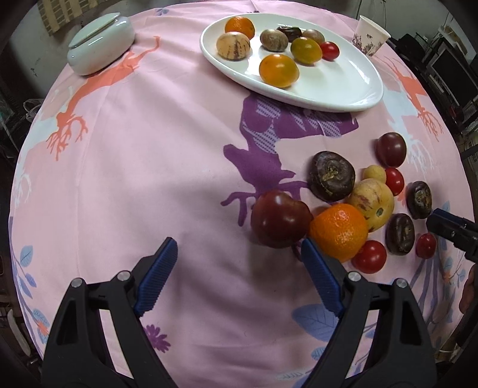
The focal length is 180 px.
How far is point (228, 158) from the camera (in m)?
0.153
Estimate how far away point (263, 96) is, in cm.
16.9
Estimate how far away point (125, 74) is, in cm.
18.6
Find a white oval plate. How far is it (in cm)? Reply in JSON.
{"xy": [343, 87], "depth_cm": 18.7}
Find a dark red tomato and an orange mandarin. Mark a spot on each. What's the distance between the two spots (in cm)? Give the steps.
Dark red tomato: pixel (279, 219), depth ≈ 11.1 cm
Orange mandarin: pixel (339, 231), depth ≈ 10.3 cm
Gap across the image ≈ 4.0 cm
Depth gap = 11.1 - 10.3 = 0.8 cm
Total distance = sqrt(gap across the image^2 + depth gap^2) = sqrt(4.0^2 + 0.8^2) = 4.1 cm
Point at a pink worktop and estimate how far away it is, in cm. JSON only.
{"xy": [149, 166], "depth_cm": 14.9}
